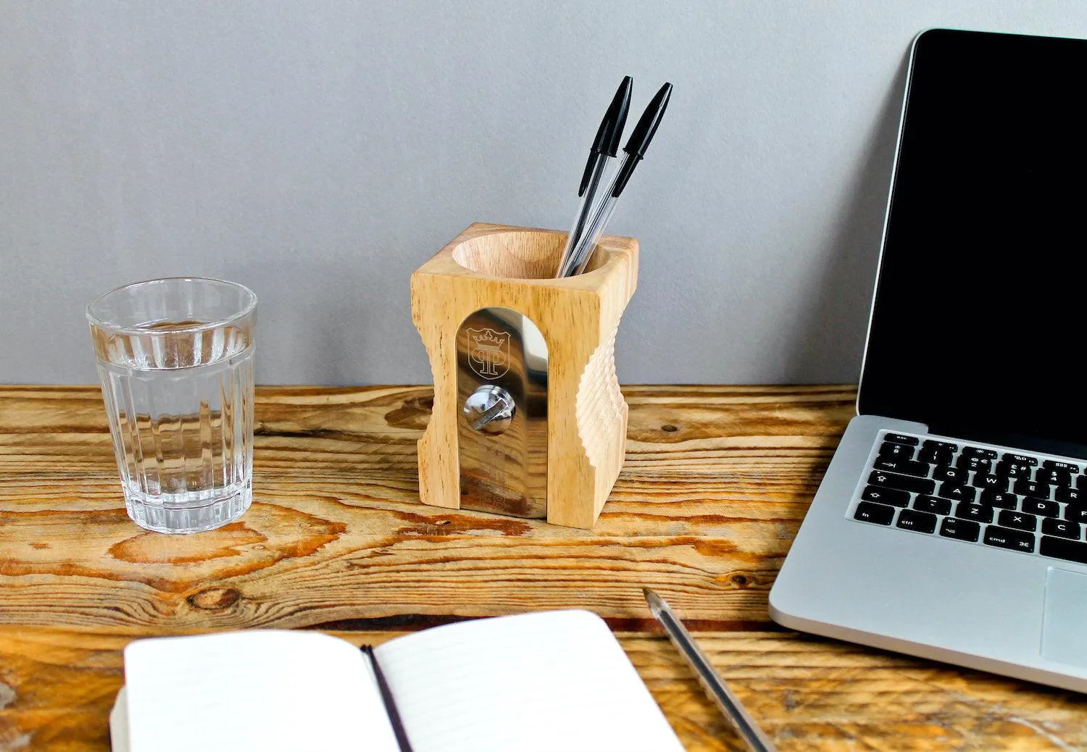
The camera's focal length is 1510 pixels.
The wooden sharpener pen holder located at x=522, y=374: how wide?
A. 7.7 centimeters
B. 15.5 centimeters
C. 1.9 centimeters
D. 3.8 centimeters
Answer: A
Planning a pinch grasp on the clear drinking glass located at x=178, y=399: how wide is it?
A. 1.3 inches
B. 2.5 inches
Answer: B
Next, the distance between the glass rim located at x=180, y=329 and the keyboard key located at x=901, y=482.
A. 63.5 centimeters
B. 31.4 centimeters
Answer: B
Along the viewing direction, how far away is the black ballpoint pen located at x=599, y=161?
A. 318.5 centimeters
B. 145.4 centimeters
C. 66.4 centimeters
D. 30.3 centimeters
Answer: C
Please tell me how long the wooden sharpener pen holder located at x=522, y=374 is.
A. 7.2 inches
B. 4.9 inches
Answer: B
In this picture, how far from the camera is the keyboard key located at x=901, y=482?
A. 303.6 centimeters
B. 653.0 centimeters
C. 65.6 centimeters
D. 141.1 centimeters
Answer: C
